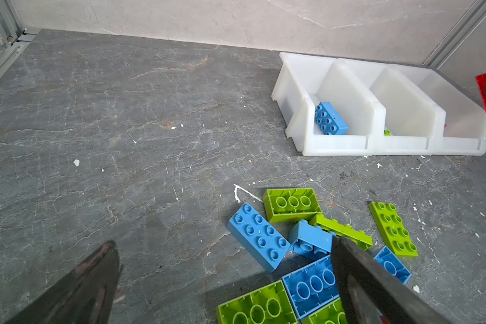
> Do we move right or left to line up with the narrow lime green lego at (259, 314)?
Easy: right.
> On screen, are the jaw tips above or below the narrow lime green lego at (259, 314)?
The jaw tips appear above the narrow lime green lego at (259, 314) in the image.
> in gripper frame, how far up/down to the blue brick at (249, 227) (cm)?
Shift 10.4 centimeters down.
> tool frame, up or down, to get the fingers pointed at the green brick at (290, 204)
It's down in the gripper's frame.
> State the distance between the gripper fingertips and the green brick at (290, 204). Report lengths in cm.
About 18.8 centimeters straight-line.
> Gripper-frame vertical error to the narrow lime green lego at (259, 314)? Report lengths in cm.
Go 13.3 centimeters down.
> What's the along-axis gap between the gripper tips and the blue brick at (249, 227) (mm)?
Close to 105 millimeters.
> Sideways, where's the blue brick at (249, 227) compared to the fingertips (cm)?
Around 2.4 centimeters right.
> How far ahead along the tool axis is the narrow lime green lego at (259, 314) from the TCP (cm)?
The narrow lime green lego at (259, 314): 4.2 centimeters.
